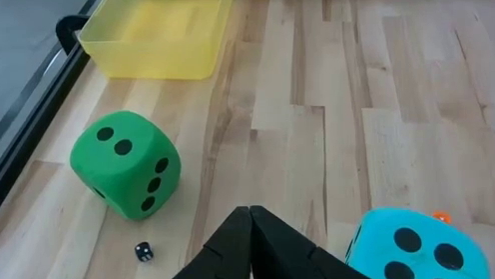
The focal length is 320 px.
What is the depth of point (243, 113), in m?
0.407
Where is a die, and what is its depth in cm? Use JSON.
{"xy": [409, 251], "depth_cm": 21.2}
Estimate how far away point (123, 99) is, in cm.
44.6
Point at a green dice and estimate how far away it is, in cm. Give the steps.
Position in the image: (125, 157)
Endpoints: (90, 125), (166, 200)
Size in the image = √((166 - 90)² + (200 - 125)²) = 107 px
Actual size ≈ 10.5 cm
Depth = focal length × actual size / size in the image = 320 × 10.5 / 107 = 31.4 cm
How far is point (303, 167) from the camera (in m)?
0.352
